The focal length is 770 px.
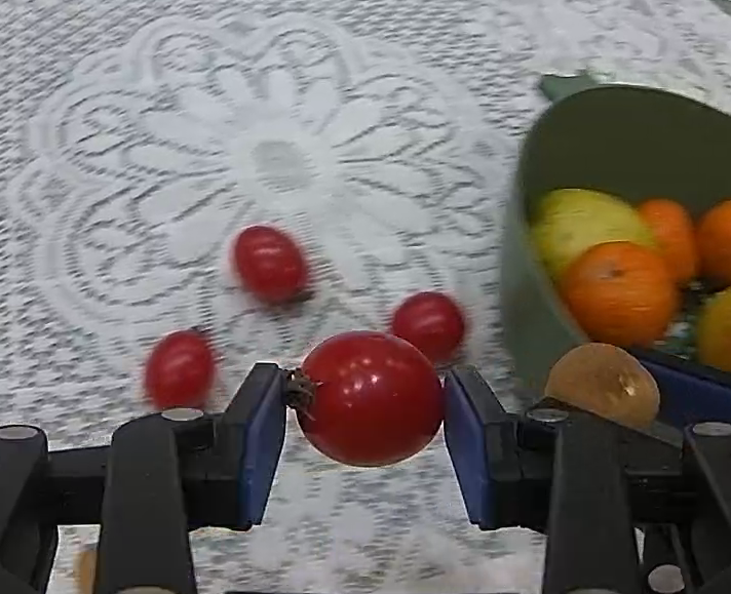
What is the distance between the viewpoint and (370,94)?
16.38 inches

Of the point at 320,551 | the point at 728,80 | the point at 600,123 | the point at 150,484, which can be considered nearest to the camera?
the point at 150,484

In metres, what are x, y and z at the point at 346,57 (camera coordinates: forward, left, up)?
(0.432, 0.011, 0.139)

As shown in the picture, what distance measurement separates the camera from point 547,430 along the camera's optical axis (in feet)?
0.36

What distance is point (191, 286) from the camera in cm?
31.8

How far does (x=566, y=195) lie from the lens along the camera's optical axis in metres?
0.32

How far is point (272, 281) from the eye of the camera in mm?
307

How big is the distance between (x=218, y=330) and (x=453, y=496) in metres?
0.11

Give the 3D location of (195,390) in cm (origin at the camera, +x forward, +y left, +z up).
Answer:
(27.2, 6.1, -3.4)

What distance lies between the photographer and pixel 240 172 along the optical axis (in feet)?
1.17

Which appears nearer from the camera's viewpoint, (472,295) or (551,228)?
(551,228)

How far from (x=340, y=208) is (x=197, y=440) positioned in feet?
0.85

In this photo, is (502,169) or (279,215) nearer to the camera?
(279,215)

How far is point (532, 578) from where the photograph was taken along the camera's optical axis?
0.28 m

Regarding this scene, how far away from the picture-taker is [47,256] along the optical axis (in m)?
0.31

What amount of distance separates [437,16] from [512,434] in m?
0.42

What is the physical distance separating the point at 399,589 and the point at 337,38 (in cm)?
31.6
